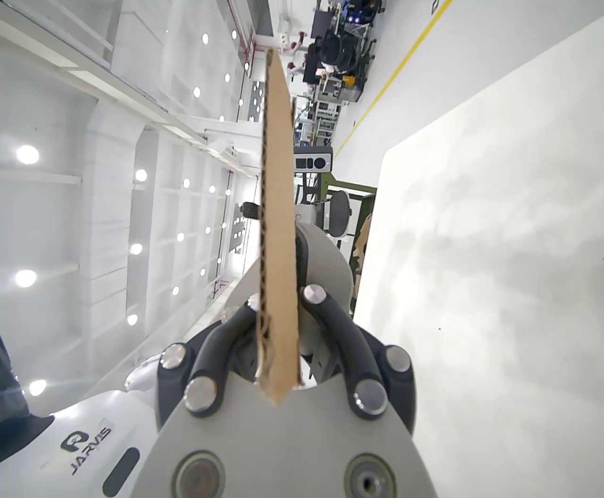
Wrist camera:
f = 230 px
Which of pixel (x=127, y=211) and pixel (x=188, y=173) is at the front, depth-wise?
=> pixel (x=127, y=211)
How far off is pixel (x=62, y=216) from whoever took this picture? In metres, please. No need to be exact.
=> 3.4 meters
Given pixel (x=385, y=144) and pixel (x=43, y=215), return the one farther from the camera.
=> pixel (x=43, y=215)
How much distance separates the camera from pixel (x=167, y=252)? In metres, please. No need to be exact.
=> 5.5 meters
